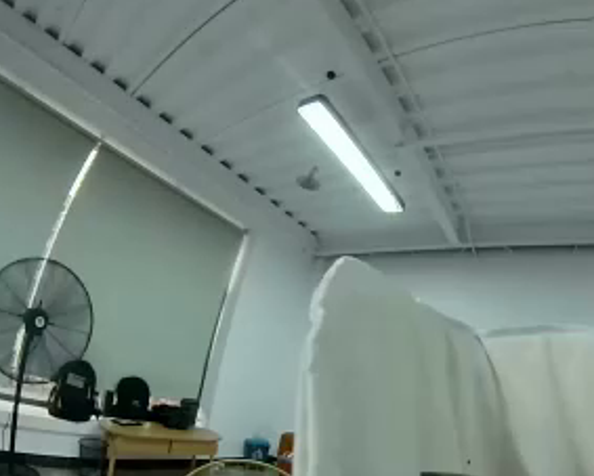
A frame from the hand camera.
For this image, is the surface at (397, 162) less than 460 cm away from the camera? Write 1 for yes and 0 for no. 1
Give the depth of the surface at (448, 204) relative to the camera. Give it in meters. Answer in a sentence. The surface at (448, 204) is at a depth of 2.599 m.
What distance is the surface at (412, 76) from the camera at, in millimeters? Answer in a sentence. The z-distance from the camera to the surface at (412, 76) is 1796 mm.
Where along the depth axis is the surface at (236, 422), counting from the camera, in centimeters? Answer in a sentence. The z-distance from the camera to the surface at (236, 422) is 299.3 cm.
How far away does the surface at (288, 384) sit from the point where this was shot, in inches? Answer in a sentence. From the viewpoint of this photo, the surface at (288, 384) is 139.5 in away.
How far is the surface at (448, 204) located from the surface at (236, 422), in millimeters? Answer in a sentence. The direct distance between the surface at (448, 204) and the surface at (236, 422) works out to 3002 mm.
